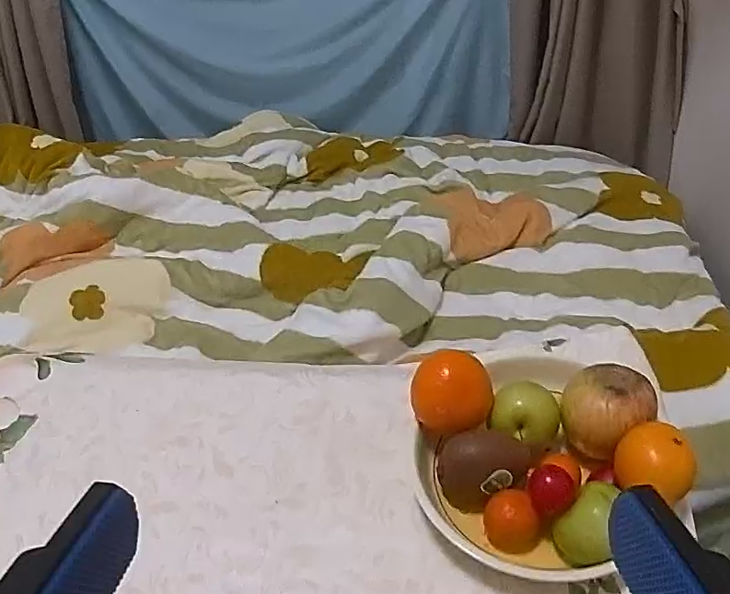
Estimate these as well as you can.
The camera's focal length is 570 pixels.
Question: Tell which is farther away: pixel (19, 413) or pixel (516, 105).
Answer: pixel (516, 105)

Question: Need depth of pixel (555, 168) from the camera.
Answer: 121 centimetres

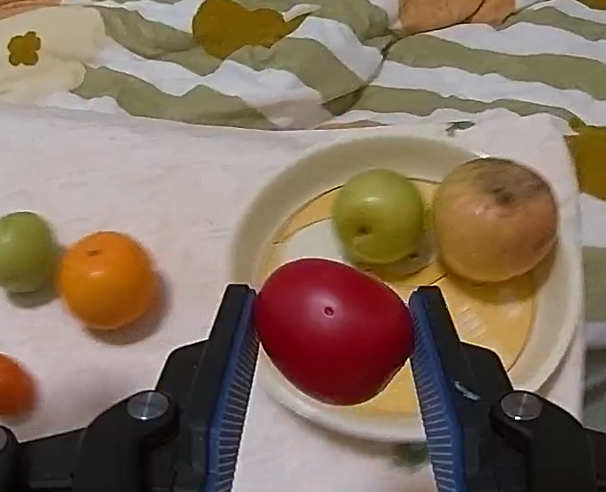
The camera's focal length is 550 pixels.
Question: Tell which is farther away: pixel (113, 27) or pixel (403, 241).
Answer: pixel (113, 27)

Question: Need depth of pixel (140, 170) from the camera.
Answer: 39 centimetres

